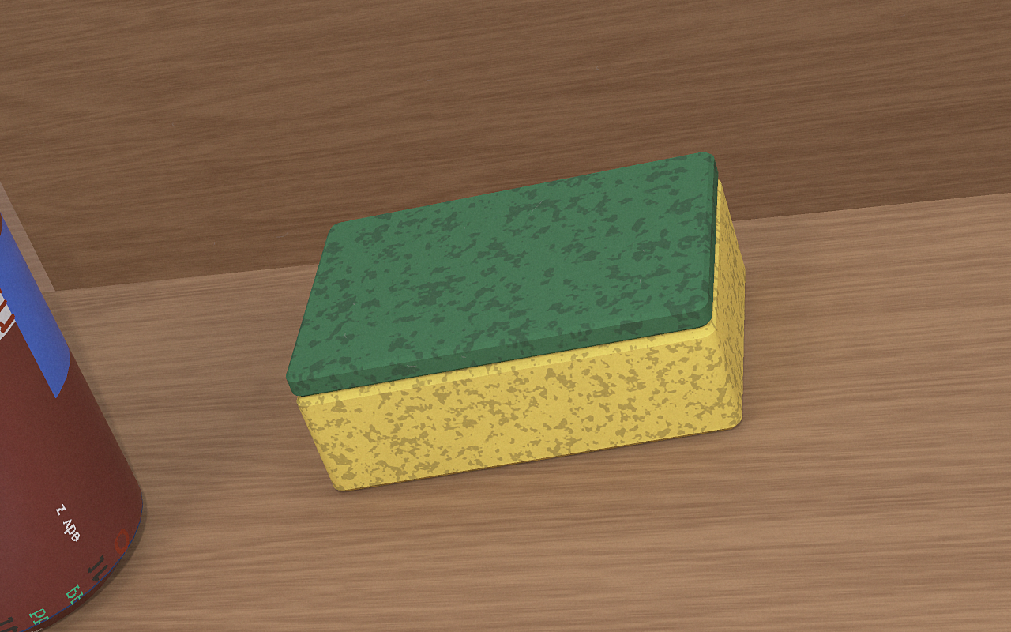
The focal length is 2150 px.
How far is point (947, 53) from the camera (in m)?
0.776
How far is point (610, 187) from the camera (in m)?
0.488
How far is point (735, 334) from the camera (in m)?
0.472
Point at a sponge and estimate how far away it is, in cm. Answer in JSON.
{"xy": [524, 325], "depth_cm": 45.4}
